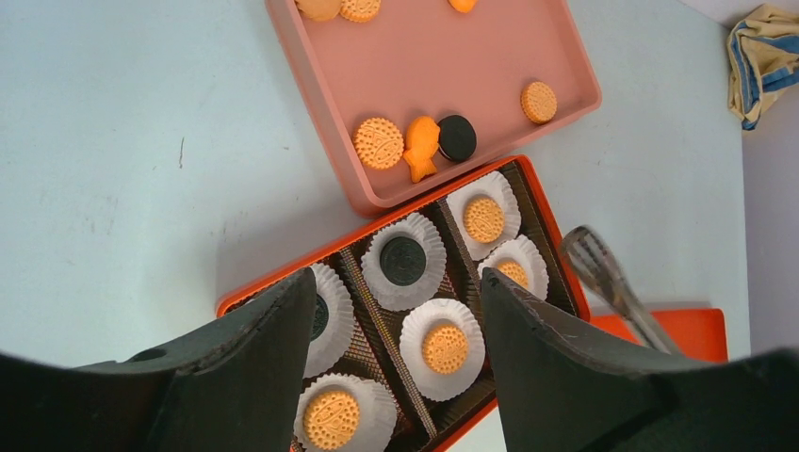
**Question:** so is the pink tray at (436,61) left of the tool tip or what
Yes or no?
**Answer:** No.

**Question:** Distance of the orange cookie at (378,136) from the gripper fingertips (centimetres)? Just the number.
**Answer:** 24.4

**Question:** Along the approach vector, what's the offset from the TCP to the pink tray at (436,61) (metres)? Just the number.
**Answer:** 0.320

